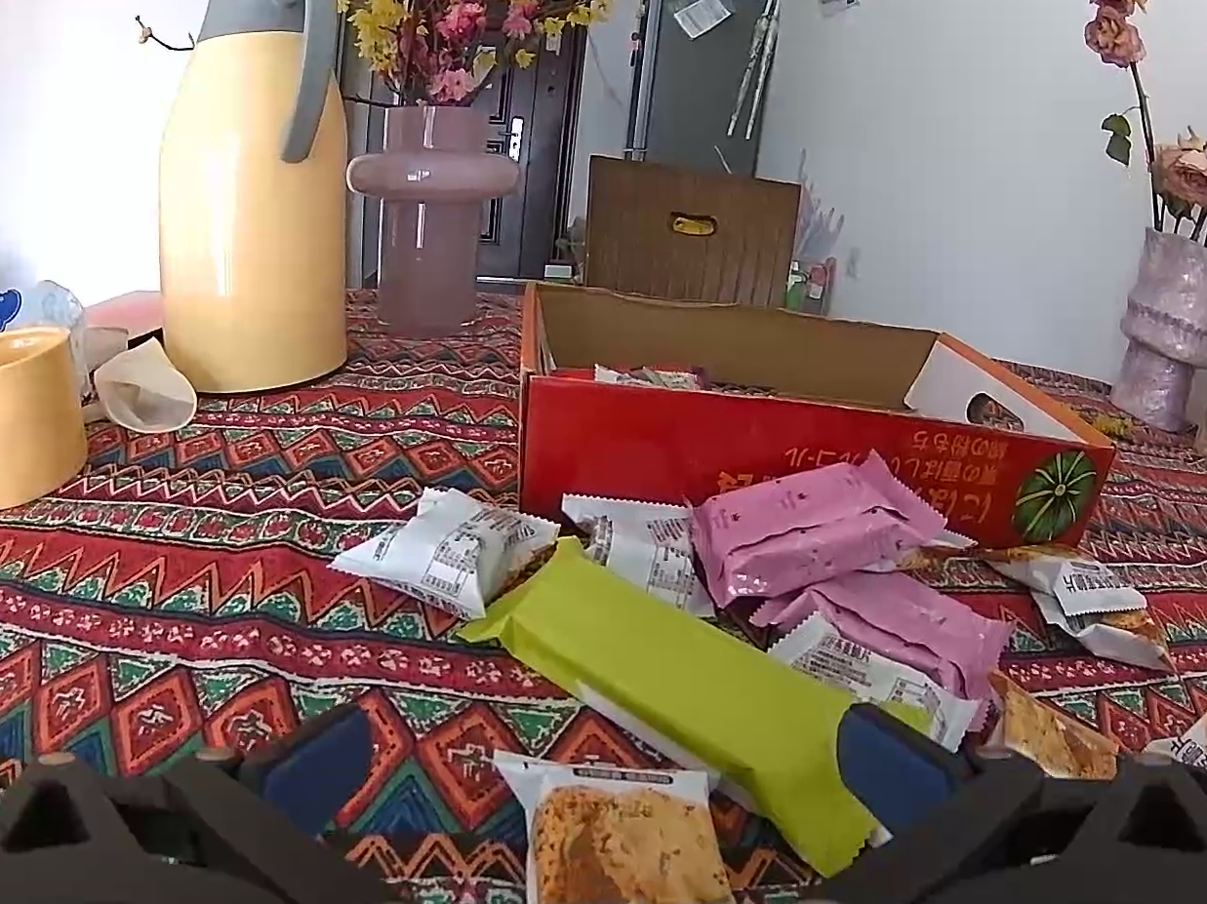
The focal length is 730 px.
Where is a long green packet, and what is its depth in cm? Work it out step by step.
Pixel: (691, 691)
Edges: (658, 748), (732, 636)
Span in the image = sqrt((732 - 658)^2 + (748 - 636)^2) = 134 px
True span ≈ 4.1 cm
Distance = focal length * true span / span in the image = 730 * 4.1 / 134 = 22.3 cm
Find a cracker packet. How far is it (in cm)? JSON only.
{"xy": [623, 831], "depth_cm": 15.7}
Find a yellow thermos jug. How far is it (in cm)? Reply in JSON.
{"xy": [255, 201], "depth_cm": 38.4}
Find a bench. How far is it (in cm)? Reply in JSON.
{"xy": [129, 583], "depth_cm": 25.1}
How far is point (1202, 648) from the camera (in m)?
0.290
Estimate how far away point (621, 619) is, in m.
0.231
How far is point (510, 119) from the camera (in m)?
4.235
